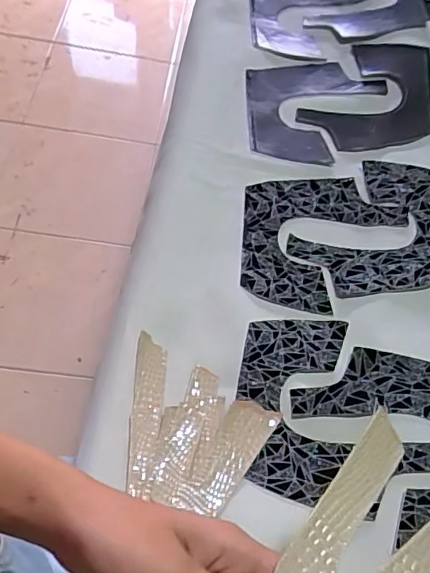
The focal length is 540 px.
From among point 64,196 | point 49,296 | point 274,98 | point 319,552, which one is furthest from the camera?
point 64,196

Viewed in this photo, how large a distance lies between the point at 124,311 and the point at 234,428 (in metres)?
0.170

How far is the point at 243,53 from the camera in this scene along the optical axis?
76.0 cm

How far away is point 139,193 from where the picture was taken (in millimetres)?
1565

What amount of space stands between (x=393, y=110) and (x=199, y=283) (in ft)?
1.148

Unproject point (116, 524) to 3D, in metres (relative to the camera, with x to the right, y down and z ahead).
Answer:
(-0.045, 0.109, 0.238)

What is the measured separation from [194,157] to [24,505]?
0.484 meters

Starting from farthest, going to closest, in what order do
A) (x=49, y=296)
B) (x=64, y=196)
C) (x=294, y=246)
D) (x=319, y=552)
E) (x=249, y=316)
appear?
(x=64, y=196)
(x=49, y=296)
(x=294, y=246)
(x=249, y=316)
(x=319, y=552)

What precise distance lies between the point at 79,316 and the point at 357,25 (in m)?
0.897

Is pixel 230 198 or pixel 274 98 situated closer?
pixel 230 198

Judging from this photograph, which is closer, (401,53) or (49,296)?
(401,53)

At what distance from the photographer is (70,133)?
1.706m

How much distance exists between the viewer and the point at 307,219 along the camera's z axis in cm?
61.3

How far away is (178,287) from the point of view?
564 millimetres

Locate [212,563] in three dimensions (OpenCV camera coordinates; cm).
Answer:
(-0.2, 13.0, 23.9)

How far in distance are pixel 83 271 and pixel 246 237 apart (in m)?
0.912

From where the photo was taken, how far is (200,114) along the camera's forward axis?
70.3 centimetres

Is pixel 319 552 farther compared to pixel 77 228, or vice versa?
pixel 77 228

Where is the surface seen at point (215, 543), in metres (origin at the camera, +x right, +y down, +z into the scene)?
(0.000, 0.121, 0.241)

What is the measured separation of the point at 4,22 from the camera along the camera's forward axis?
204.1 cm

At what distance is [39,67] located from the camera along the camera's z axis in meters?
1.875

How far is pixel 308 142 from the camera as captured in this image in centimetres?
68.3

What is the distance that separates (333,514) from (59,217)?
4.528 feet
